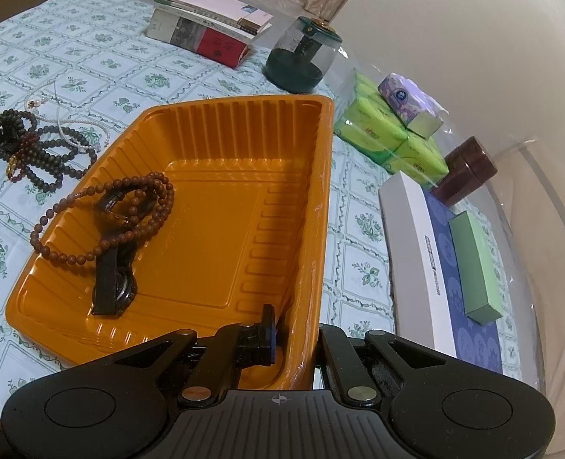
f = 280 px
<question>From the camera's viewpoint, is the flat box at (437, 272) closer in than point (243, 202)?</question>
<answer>no</answer>
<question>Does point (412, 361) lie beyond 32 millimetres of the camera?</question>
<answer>yes</answer>
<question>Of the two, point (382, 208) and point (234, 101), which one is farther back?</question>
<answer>point (382, 208)</answer>
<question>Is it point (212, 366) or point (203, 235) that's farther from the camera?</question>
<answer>point (203, 235)</answer>
